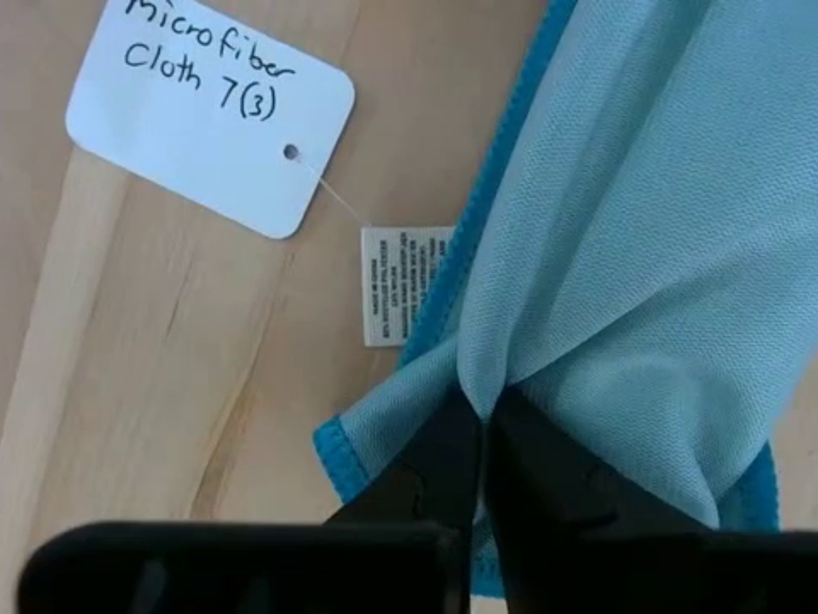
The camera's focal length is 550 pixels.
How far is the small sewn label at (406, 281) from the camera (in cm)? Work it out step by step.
Actual size ~ 1.9 cm
Edges: (406, 230), (408, 334)
Size in pixels = sqrt((408 - 406)**2 + (334 - 230)**2) = 104 px
Depth = focal length * actual size / size in pixels = 550 * 1.9 / 104 = 10.0 cm
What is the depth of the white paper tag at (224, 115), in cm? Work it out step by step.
Actual size ~ 4.5 cm
Edges: (87, 50), (327, 164)
Size in pixels = sqrt((327 - 87)**2 + (164 - 50)**2) = 266 px
Depth = focal length * actual size / size in pixels = 550 * 4.5 / 266 = 9.3 cm
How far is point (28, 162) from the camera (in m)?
0.096
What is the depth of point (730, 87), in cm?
9.2
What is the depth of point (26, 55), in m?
0.094
